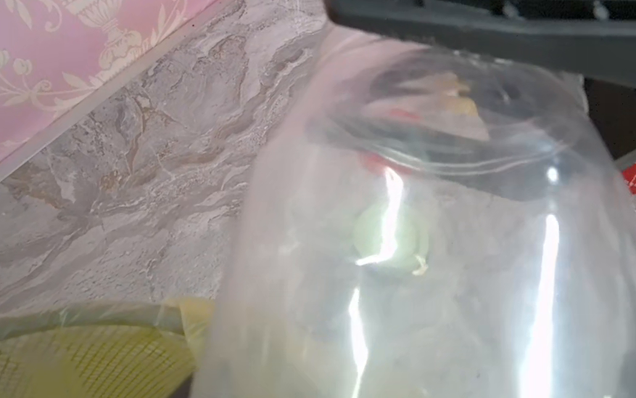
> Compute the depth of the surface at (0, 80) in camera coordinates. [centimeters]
Approx. 57.9cm.
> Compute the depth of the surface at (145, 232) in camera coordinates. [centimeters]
Approx. 54.7cm.
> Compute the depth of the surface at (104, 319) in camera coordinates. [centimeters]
Approx. 20.9cm.
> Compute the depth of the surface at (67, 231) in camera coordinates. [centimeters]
Approx. 55.7cm.
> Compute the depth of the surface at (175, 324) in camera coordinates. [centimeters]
Approx. 20.5cm.
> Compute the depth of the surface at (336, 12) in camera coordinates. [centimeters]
Approx. 8.3cm.
